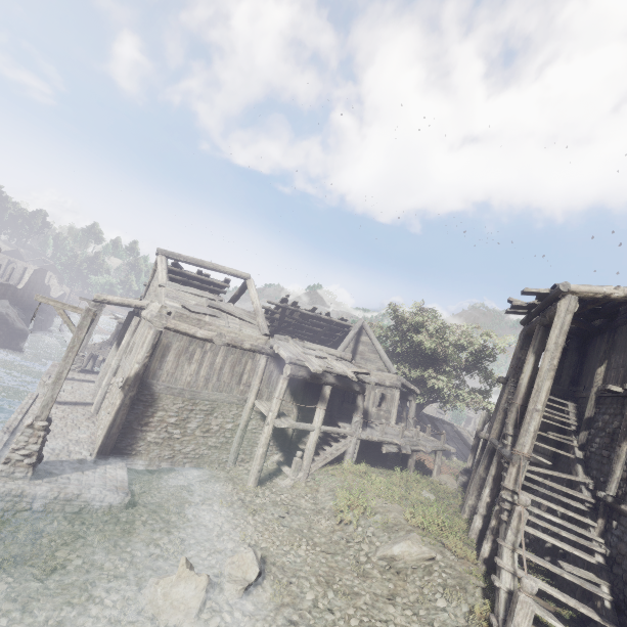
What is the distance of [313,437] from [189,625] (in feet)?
27.2

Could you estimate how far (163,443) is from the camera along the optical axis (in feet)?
43.1

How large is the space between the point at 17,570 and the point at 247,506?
20.3 feet

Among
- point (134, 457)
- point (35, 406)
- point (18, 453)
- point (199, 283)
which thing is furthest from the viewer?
point (199, 283)

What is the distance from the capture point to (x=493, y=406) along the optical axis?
2521 cm

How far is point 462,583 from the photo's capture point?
8.26 meters

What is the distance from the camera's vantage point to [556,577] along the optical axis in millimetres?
9663

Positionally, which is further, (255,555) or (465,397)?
(465,397)

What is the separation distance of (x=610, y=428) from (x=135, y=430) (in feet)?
52.3

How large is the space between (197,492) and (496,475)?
10706mm

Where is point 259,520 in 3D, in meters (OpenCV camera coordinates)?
(-1.80, 6.87, 10.73)

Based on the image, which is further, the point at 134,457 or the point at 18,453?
the point at 134,457

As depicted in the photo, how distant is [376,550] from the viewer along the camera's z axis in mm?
9632

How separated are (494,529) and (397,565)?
9.62 feet

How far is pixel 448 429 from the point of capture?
122 ft

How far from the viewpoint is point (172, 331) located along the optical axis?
13.3m

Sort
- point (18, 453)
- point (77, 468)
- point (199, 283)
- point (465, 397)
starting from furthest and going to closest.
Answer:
point (465, 397) > point (199, 283) > point (77, 468) > point (18, 453)

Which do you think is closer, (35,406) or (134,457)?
(134,457)

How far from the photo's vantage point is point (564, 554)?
9.54 metres

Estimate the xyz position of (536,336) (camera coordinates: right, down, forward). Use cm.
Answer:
(829, 87, 1211)

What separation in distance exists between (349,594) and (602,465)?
26.2 feet

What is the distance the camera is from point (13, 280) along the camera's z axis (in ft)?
209

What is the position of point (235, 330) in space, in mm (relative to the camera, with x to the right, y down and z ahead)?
(-3485, 818, 14677)
